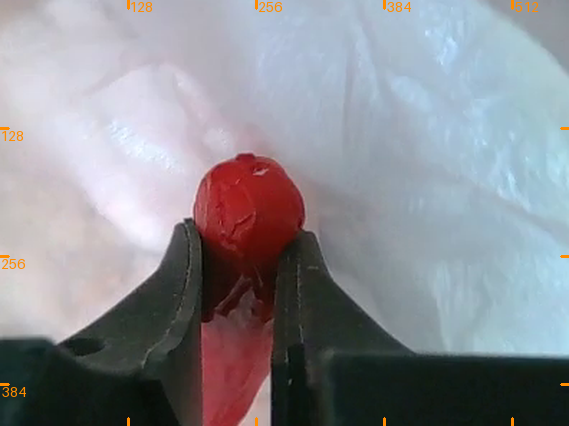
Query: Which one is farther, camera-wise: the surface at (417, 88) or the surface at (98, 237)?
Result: the surface at (98, 237)
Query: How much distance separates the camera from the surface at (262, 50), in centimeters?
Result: 14.6 centimeters
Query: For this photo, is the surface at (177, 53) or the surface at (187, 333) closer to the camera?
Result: the surface at (187, 333)
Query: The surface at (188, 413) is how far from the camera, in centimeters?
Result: 10.1 centimeters
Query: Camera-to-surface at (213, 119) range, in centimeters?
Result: 16.0 centimeters
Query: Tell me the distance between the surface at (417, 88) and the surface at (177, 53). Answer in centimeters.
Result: 6.5 centimeters
